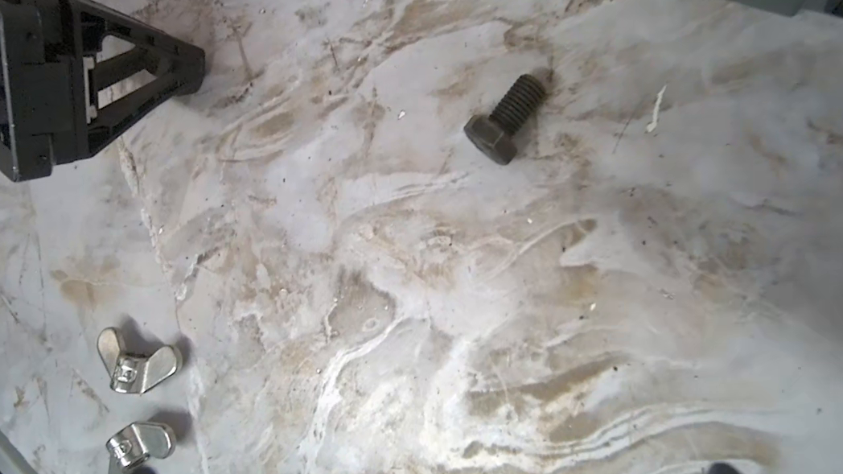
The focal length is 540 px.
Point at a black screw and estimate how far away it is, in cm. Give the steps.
Location: (495, 127)
Edge pixels: (480, 149), (544, 85)
Span in pixels = √((544 - 480)² + (149 - 85)²) = 91 px
True span ≈ 3.6 cm
Distance from the camera = focal length × true span / span in pixels = 540 × 3.6 / 91 = 21.4 cm
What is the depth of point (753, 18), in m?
0.204
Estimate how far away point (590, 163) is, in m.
0.219
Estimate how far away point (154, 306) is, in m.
0.297
